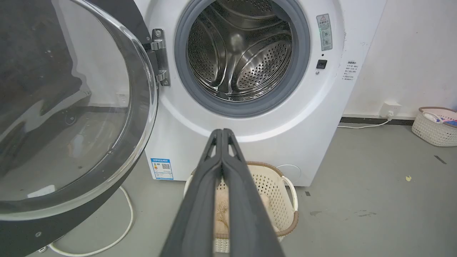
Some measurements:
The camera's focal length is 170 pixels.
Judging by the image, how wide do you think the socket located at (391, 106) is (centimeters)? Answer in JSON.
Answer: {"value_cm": 11.1}
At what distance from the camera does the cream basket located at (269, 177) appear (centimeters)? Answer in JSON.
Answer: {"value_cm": 59.2}
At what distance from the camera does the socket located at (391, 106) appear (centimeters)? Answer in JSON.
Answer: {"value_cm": 101.7}
